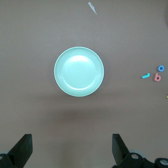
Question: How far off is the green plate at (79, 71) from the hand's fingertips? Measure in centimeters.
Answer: That's about 41.1 centimeters.

